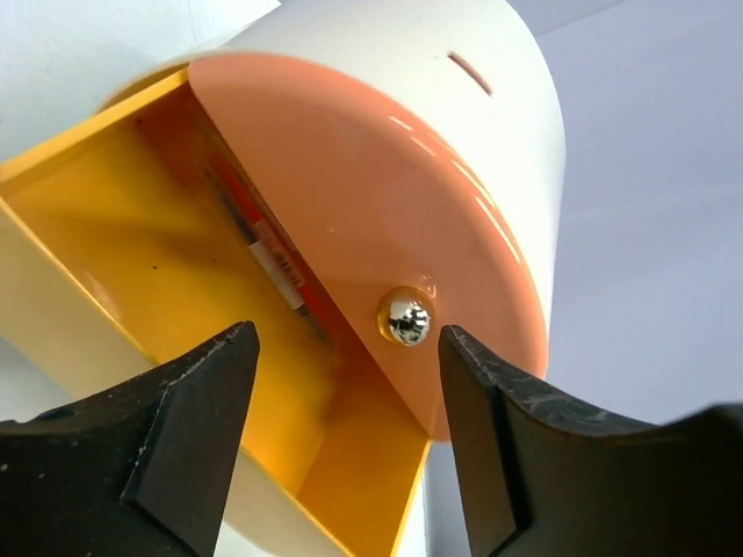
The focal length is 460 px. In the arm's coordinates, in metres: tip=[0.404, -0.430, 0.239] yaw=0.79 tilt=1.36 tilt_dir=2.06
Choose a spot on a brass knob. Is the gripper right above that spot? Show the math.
Brass knob: pixel (406, 315)
Where the gripper would land: (161, 362)
Offset right in the picture ≈ 0.027 m
Offset up in the picture ≈ 0.011 m
Picture right, in the arm's axes = (cos(yaw), sin(yaw)) = (cos(0.79), sin(0.79)) = (0.704, 0.710)
Picture up, in the arm's axes = (-sin(yaw), cos(yaw)) = (-0.710, 0.704)
Move = offset right × picture right + offset up × picture up = 0.027 × (0.704, 0.710) + 0.011 × (-0.710, 0.704) = (0.011, 0.027) m
Target = tip + move = (0.404, -0.430) + (0.011, 0.027) = (0.415, -0.403) m
Length of the move = √(0.011² + 0.027²) = 0.029 m
Lined up (within 0.02 m)? 0.029 ≥ 0.02, so no
